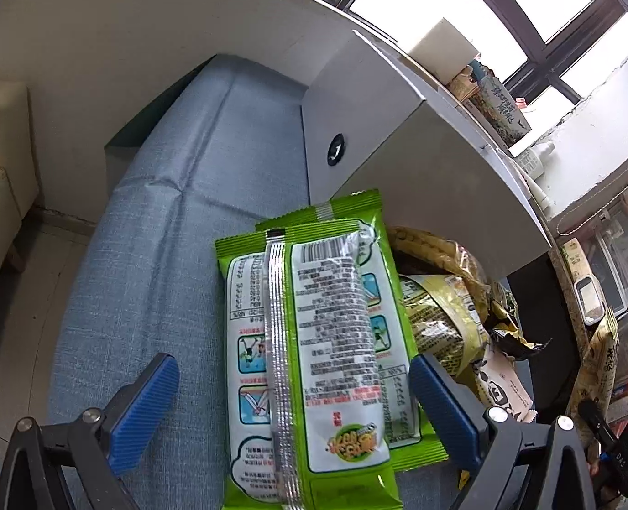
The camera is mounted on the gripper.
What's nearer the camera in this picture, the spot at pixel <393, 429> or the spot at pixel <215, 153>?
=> spot at pixel <393, 429>
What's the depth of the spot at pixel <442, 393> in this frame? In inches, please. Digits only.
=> 3.2
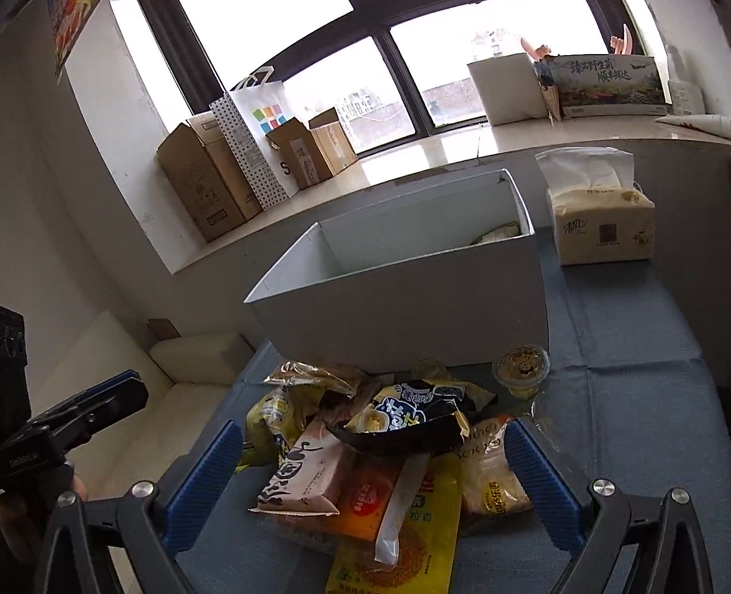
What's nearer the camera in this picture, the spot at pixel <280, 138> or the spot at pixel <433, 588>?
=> spot at pixel <433, 588>
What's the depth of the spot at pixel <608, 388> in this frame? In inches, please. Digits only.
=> 7.5
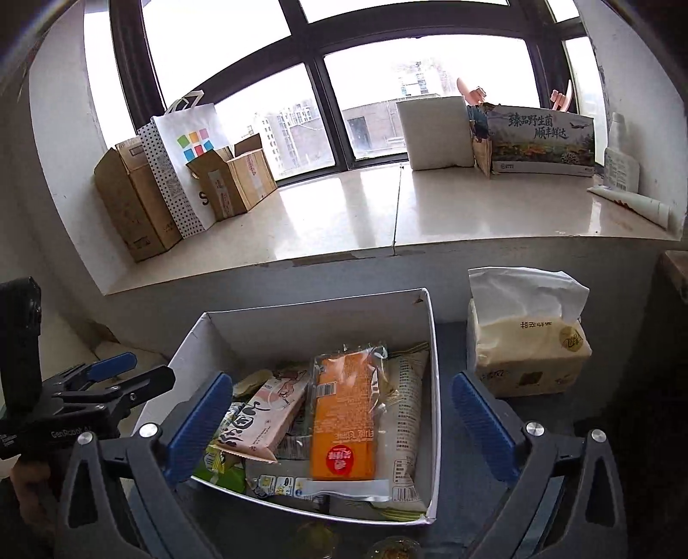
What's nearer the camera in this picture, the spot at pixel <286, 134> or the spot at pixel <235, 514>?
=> spot at pixel <235, 514>
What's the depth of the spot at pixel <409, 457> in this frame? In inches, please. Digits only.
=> 7.6
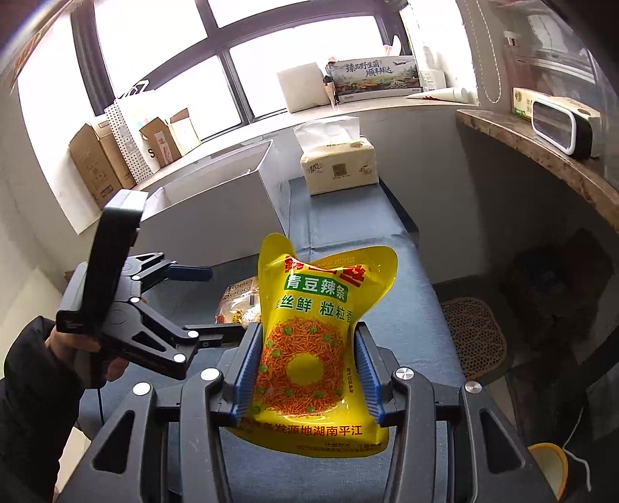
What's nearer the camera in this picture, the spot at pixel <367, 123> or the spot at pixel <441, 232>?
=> spot at pixel <367, 123>
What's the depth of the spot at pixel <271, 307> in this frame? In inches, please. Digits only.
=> 4.6
